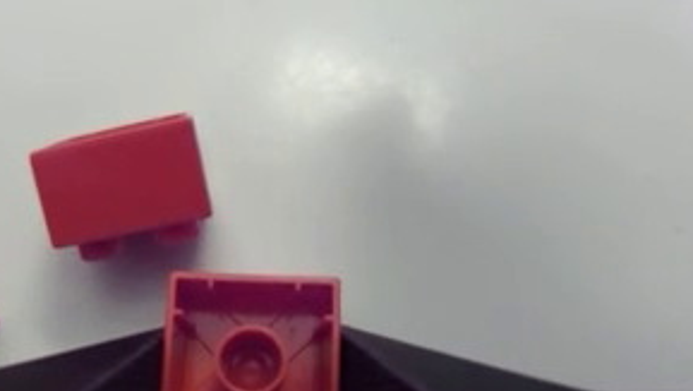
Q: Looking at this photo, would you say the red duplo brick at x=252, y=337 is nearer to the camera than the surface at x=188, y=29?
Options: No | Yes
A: Yes
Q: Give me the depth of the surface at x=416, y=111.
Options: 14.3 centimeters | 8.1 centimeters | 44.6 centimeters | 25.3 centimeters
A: 14.3 centimeters
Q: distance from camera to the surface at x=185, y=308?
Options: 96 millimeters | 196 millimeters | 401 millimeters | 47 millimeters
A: 96 millimeters
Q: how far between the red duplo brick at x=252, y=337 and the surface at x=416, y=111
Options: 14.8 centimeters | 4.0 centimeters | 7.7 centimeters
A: 7.7 centimeters
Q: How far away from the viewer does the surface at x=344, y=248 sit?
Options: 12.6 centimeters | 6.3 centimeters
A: 12.6 centimeters
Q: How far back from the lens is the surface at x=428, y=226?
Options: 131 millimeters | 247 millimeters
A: 131 millimeters
